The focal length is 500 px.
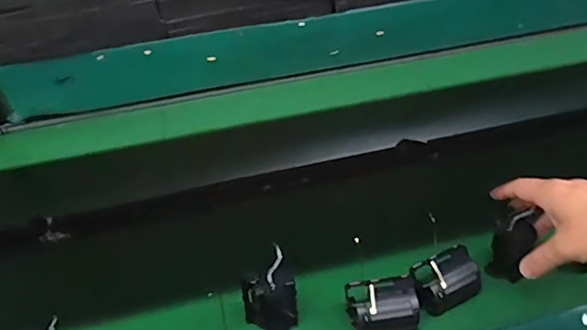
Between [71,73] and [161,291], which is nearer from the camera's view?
[161,291]

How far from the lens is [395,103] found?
95.3 centimetres

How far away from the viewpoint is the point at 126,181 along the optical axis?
0.850 metres

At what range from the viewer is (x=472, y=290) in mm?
511

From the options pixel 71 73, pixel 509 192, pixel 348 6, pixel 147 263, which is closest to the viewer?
pixel 509 192

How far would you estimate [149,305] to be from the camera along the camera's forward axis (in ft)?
2.388

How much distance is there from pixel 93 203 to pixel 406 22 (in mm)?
797

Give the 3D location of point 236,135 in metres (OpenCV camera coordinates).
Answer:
(-0.103, -0.053, 0.900)

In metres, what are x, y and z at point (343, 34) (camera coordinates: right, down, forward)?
(0.119, -0.313, 1.187)

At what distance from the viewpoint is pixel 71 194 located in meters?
0.846

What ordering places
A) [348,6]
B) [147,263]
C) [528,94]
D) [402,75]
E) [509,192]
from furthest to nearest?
[348,6] → [402,75] → [528,94] → [147,263] → [509,192]

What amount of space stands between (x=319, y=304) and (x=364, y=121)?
1.556 ft

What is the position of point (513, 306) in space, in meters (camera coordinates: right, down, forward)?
(0.226, 0.146, 0.512)

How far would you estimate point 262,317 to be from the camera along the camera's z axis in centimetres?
52.8

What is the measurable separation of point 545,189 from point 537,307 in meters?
0.126

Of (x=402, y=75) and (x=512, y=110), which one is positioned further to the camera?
(x=402, y=75)

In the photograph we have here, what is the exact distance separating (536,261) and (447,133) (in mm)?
498

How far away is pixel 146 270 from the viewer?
737 mm

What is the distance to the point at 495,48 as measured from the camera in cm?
108.5

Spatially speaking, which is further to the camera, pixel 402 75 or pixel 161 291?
pixel 402 75

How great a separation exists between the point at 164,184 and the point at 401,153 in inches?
15.88

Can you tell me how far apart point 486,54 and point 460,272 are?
28.34 inches

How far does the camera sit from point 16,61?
1165mm
